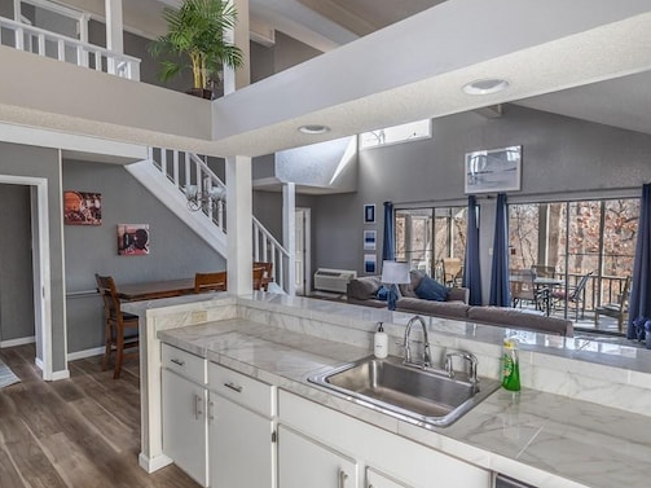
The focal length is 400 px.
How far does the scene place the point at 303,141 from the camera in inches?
103

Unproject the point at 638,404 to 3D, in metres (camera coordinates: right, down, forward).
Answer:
(1.13, 0.58, 1.49)

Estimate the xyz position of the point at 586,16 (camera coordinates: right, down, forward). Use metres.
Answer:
(0.77, -0.67, 1.22)

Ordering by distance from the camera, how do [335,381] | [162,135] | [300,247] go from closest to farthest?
[335,381]
[162,135]
[300,247]

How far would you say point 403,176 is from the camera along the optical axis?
904 cm

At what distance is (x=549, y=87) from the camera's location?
169cm

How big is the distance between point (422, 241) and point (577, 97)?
16.3 ft

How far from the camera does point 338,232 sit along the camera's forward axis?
10.2 m

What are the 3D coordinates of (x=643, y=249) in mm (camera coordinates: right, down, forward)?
(4717, 75, 6156)

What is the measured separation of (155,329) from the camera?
2643 millimetres

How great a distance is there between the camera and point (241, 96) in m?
2.37

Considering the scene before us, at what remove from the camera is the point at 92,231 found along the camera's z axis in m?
5.02

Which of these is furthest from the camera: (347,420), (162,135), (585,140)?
(585,140)

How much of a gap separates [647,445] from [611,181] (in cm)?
653

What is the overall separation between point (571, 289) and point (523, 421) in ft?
22.4

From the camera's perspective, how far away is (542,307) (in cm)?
763

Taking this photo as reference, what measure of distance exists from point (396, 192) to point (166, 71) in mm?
7045

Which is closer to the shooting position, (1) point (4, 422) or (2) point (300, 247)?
(1) point (4, 422)

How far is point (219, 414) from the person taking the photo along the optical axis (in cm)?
218

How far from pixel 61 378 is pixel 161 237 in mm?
2141

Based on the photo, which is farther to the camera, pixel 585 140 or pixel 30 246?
pixel 585 140

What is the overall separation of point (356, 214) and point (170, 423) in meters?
7.73
